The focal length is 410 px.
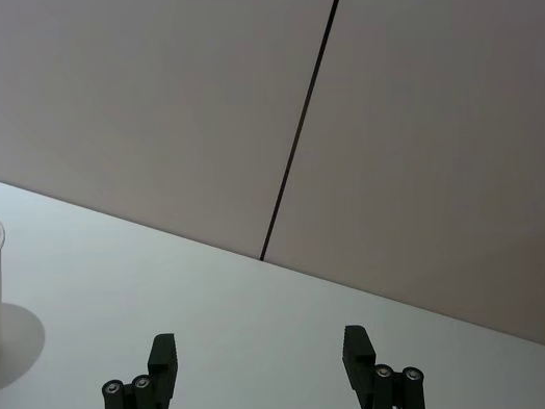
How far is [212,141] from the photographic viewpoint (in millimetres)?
427

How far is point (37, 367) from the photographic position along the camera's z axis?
309mm

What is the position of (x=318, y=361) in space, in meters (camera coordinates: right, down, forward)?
(0.044, 0.151, 0.388)

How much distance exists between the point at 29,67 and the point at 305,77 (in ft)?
0.94

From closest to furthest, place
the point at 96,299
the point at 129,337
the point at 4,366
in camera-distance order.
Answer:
the point at 4,366 < the point at 129,337 < the point at 96,299

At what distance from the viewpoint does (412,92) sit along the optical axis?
0.37m

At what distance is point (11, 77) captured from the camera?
42.3 centimetres

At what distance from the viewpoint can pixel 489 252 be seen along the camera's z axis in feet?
1.44

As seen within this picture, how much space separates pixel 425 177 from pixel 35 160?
434mm

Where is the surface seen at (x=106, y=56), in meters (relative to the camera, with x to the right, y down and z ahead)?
(-0.163, -0.145, 0.399)

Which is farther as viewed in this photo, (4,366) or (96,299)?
(96,299)

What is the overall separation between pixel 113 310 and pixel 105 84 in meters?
0.23

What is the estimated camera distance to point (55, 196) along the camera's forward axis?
490 mm

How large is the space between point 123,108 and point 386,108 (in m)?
0.26

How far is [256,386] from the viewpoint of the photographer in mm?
348

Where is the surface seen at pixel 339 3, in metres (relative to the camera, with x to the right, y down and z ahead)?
(0.055, -0.167, 0.349)

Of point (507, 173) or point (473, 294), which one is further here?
point (473, 294)

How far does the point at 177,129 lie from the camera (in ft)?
1.40

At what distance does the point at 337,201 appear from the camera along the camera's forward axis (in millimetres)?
438

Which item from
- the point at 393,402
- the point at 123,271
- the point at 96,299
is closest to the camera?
the point at 393,402

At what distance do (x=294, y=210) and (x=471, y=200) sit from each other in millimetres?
176

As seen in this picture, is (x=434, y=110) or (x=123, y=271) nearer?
(x=434, y=110)

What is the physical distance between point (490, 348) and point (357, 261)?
0.17 m
